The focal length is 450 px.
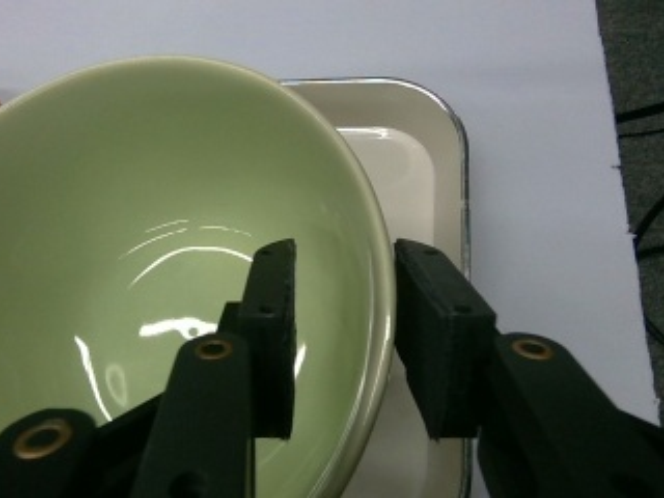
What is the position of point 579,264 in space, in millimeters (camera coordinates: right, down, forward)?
(76, 5, 143)

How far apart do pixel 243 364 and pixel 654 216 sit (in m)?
0.906

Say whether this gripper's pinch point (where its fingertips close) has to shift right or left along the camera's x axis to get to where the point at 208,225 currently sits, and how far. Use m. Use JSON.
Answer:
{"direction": "left", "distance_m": 0.041}

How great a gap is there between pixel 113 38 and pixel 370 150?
14.3cm

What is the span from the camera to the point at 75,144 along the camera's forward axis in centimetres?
10.3

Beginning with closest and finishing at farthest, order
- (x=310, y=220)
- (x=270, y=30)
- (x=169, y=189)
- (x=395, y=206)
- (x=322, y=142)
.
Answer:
1. (x=322, y=142)
2. (x=310, y=220)
3. (x=169, y=189)
4. (x=395, y=206)
5. (x=270, y=30)

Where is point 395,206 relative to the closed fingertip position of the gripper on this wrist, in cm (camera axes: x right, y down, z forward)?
(1.9, -2.1, 4.4)

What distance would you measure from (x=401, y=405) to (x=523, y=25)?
152mm

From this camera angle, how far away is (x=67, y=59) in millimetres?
209

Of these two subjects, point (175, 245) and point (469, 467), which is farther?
point (175, 245)

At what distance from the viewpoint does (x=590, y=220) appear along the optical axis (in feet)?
0.487

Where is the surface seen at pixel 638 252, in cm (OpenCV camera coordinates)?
(49.8, 0.5, 76.1)

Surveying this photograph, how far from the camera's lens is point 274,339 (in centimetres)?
6.9

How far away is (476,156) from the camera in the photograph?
162 mm

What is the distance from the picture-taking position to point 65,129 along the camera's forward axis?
0.099 m

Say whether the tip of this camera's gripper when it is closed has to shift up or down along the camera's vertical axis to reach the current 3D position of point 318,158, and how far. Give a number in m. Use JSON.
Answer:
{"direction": "up", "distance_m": 0.024}

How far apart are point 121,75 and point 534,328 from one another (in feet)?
0.424

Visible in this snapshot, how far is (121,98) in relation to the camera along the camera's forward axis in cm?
9.7

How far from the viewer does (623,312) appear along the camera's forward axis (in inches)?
5.39

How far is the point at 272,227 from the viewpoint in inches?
4.91

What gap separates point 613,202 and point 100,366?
0.169m

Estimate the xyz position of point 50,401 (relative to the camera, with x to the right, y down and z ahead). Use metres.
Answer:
(-0.077, 0.042, 0.118)

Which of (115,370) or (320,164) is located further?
(115,370)

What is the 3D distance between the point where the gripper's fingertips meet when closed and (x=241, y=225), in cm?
3.9

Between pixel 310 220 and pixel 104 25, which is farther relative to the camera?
pixel 104 25

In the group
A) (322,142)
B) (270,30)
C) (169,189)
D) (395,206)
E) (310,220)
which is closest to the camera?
(322,142)

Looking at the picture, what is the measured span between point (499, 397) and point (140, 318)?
11.2cm
